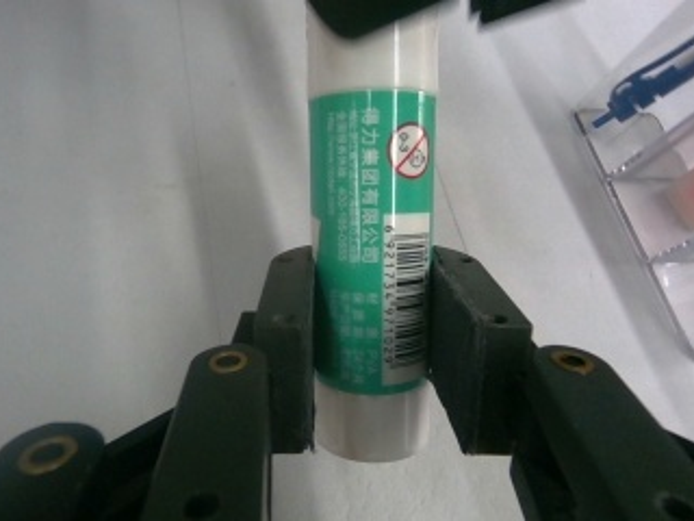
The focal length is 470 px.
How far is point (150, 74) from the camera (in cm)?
17.1
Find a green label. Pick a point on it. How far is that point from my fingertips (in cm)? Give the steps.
Where the fingertips would meet: at (366, 287), depth ≈ 11.2 cm
Green label: at (371, 124), depth ≈ 7.5 cm
Ahead = object depth - fingertip depth = 7.5 - 11.2 = -3.7 cm
Right of the fingertips ≈ -0.2 cm
Down from the fingertips ≈ -2.8 cm
Distance = √(ahead² + right² + down²) = √((-3.7)² + (-0.2)² + (-2.8)²) = 4.6 cm
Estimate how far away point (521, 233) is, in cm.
18.7
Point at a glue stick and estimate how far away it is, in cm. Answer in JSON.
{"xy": [371, 72], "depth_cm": 7.5}
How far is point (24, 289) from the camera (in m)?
0.129
